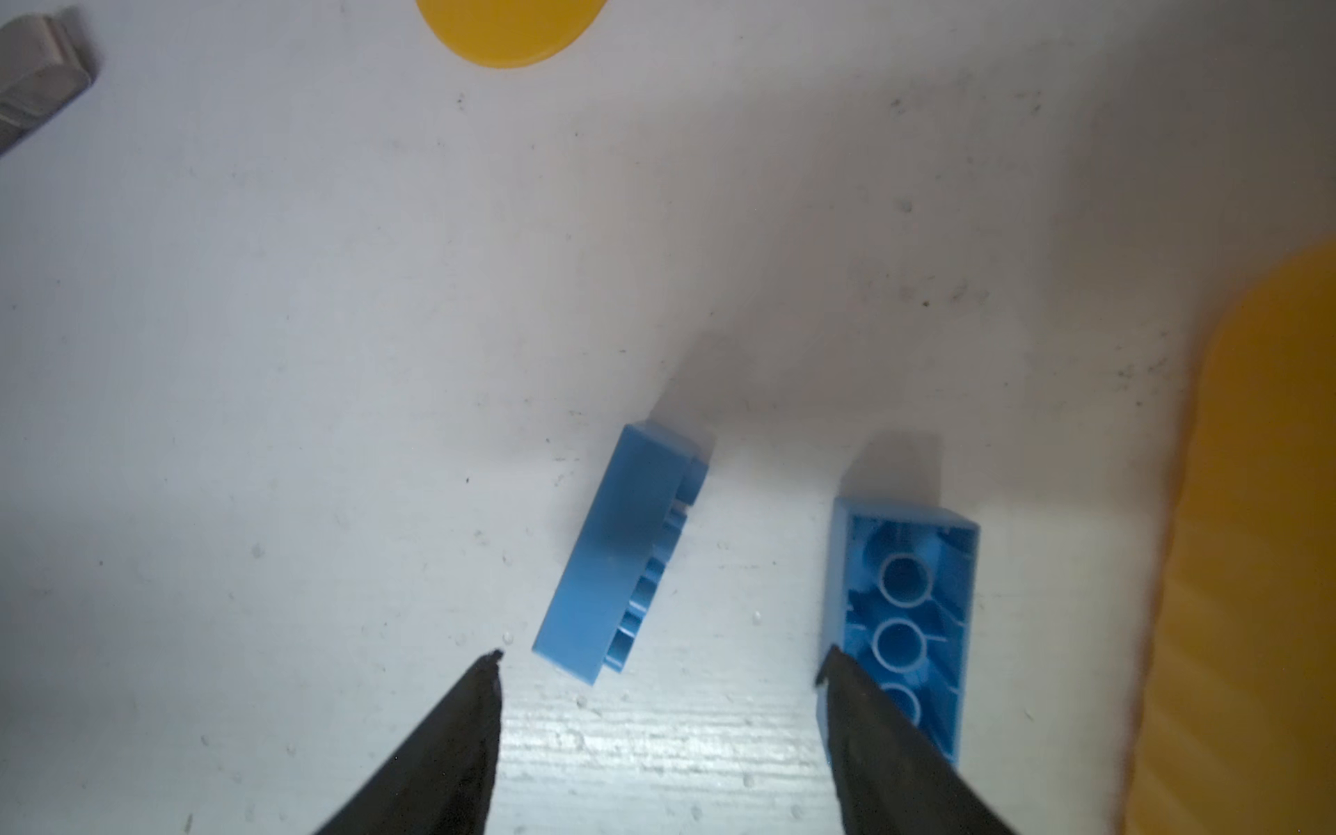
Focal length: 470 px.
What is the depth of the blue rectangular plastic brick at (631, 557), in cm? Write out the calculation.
Real size ≈ 2.4 cm
Opposite edges: (579, 535), (663, 571)
Apparent size = √((663 - 579)² + (571 - 535)²) = 91 px
Distance = focal length · real size / apparent size = 470 · 2.4 / 91 = 12.4 cm
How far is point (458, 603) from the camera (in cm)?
16.3
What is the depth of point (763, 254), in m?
0.146
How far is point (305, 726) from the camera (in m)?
0.173
